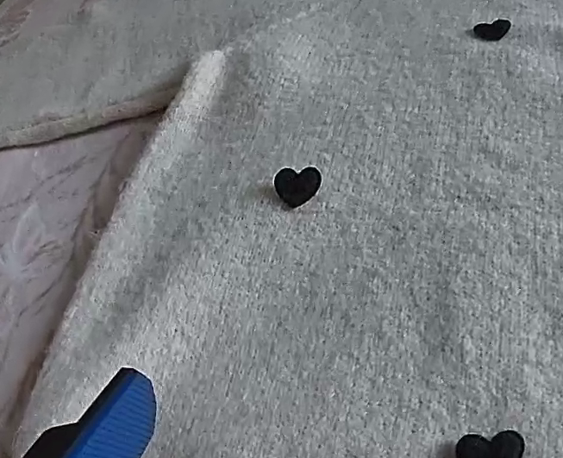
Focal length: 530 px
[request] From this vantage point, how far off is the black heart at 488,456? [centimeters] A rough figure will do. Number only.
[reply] 13
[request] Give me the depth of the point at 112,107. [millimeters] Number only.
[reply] 308
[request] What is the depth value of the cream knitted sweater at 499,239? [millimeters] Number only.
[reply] 178
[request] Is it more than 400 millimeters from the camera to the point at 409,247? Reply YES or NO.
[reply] NO
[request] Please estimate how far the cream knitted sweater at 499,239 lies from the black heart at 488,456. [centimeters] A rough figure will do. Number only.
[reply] 8
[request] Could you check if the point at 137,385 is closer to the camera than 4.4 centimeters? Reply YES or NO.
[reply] NO
